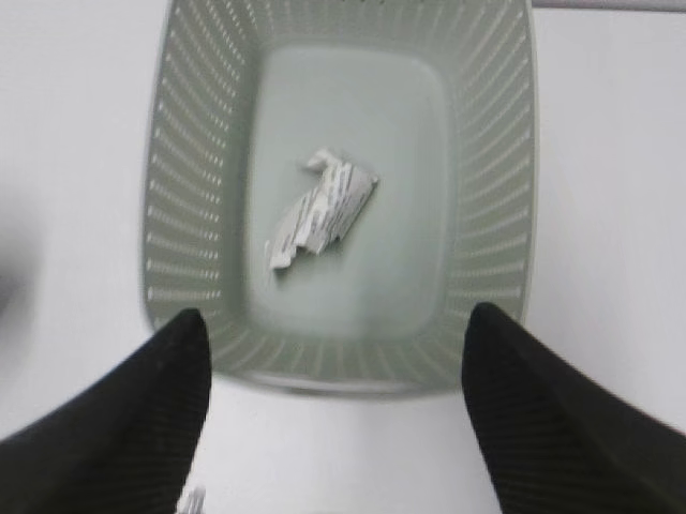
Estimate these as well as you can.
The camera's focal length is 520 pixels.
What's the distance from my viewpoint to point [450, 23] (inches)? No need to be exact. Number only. 10
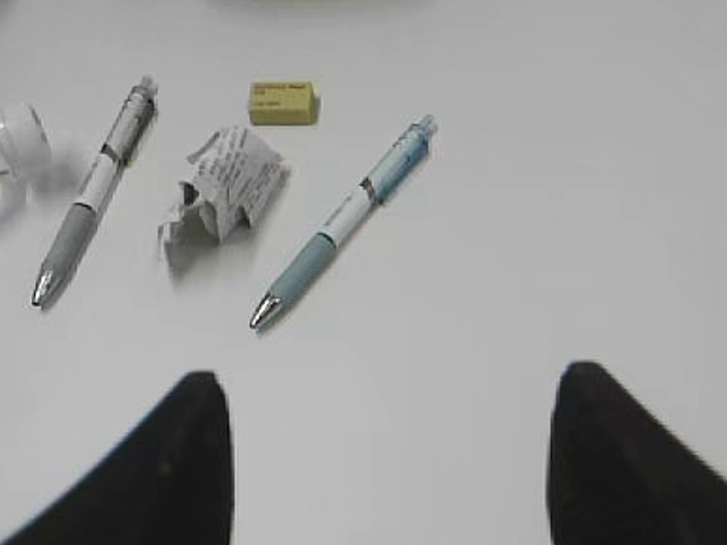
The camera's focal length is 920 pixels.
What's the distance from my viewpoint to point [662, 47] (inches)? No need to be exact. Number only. 19
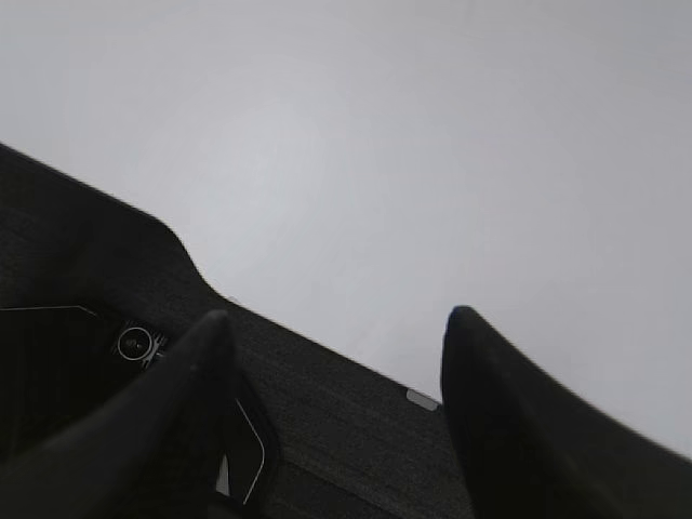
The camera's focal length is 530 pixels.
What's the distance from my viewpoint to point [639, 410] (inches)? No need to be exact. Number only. 12
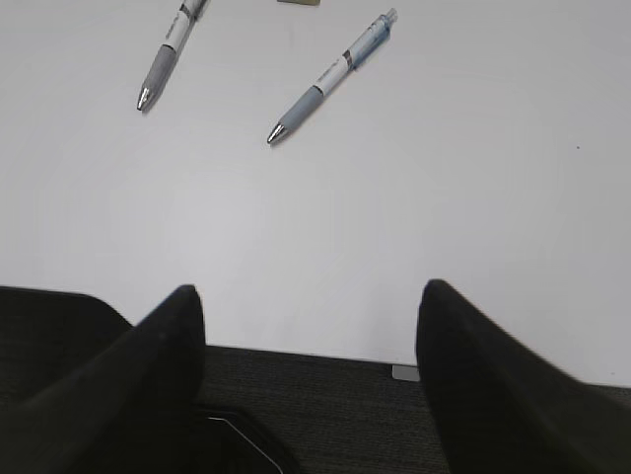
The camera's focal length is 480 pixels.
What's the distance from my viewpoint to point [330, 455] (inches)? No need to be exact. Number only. 35
